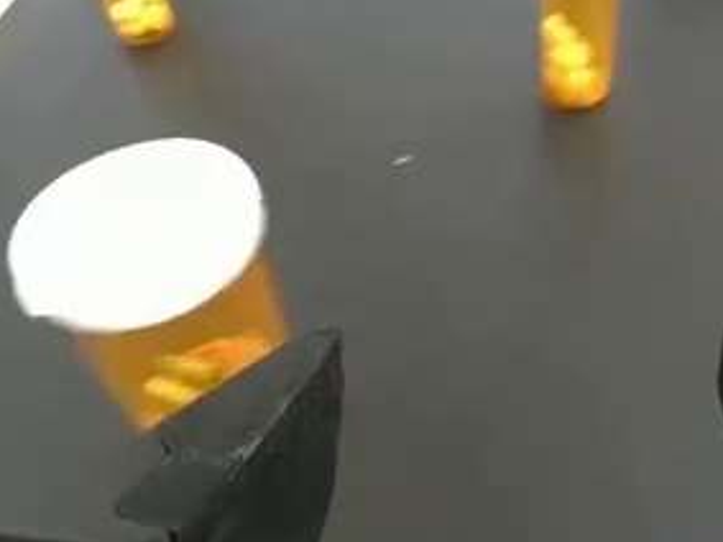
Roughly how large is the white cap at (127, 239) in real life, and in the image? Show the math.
Real span ≈ 4.8 cm
Endpoints: (12, 278), (262, 194)
Span in the image = √((262 − 12)² + (278 − 194)²) = 264 px
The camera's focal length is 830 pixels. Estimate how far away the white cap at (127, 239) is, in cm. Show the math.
Depth = focal length × real span / span in the image = 830 × 4.8 / 264 = 15.1 cm
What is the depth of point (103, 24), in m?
0.33
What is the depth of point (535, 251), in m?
0.23
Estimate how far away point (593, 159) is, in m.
0.26
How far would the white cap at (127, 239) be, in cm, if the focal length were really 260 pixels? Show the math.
Depth = focal length × real span / span in the image = 260 × 4.8 / 264 = 4.7 cm
